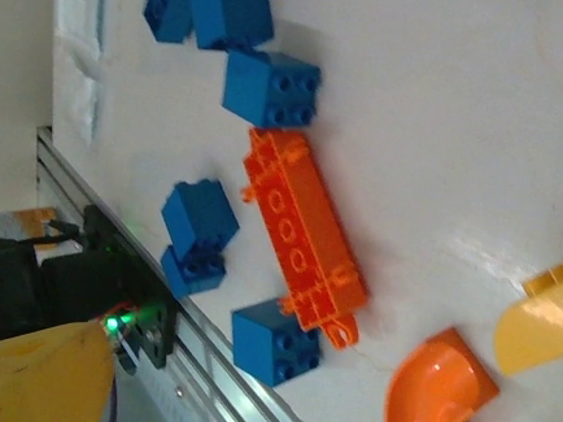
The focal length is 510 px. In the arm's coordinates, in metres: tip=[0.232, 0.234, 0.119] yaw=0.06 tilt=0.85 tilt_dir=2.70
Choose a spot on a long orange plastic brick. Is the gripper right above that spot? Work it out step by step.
Long orange plastic brick: at (299, 236)
Where the gripper would land: (559, 260)
Gap right in the image ~ -0.131 m
Gap up in the image ~ -0.015 m, after correcting for the viewing angle (in raw pixels, the point is above the landing spot)
Image right, in the arm's axes = (cos(yaw), sin(yaw)) = (cos(0.06), sin(0.06)) = (0.998, 0.060)
Image up, in the arm's axes = (-sin(yaw), cos(yaw)) = (-0.060, 0.998)
Move = gap right * image right + gap up * image up = -0.131 * (0.998, 0.060) + (-0.015) * (-0.060, 0.998) = (-0.130, -0.023) m
New position = tip + move = (0.232, 0.234) + (-0.130, -0.023) = (0.102, 0.211) m
Distance to move = sqrt((-0.130)**2 + (-0.023)**2) = 0.132 m
Lined up (within 0.02 m)? 0.132 >= 0.02, so no
